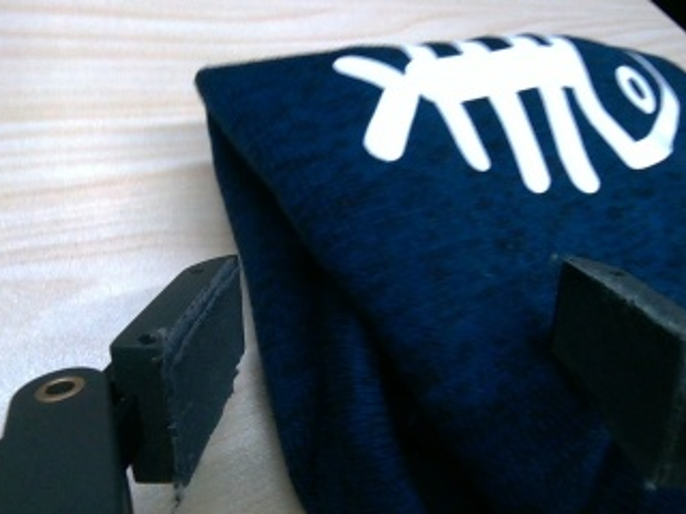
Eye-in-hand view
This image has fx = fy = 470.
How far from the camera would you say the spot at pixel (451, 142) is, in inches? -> 4.7 inches, roughly.
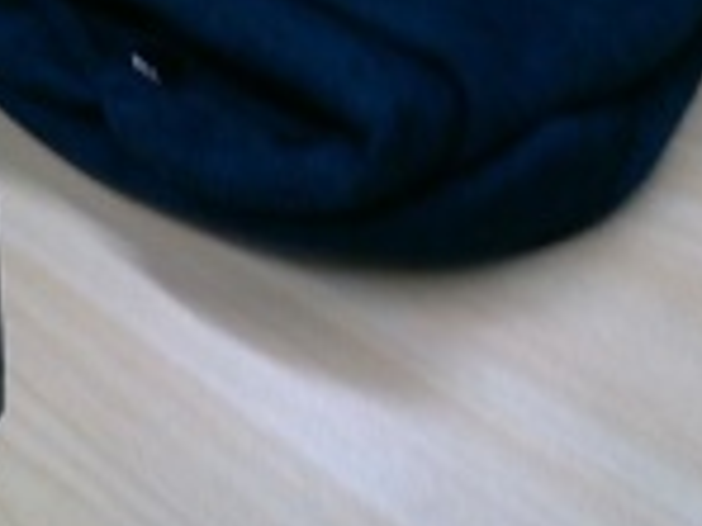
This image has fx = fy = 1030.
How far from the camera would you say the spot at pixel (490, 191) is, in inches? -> 8.2 inches, roughly.
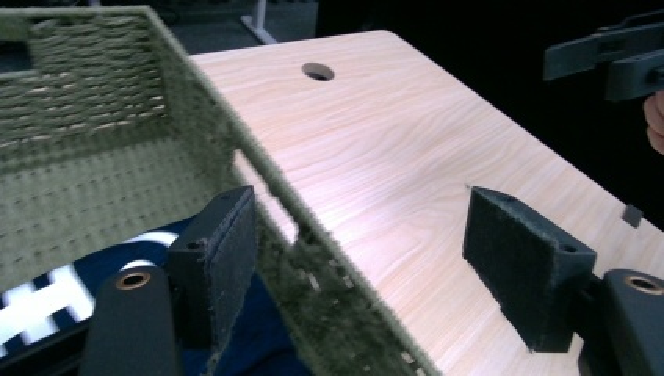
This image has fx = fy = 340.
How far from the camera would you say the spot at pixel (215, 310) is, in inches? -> 2.8 inches, roughly.
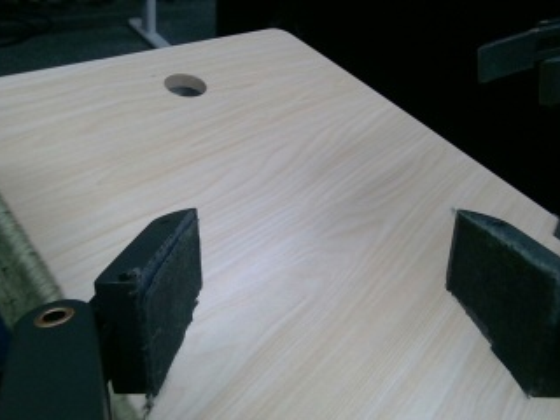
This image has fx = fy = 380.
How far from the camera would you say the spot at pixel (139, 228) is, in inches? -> 12.3 inches, roughly.
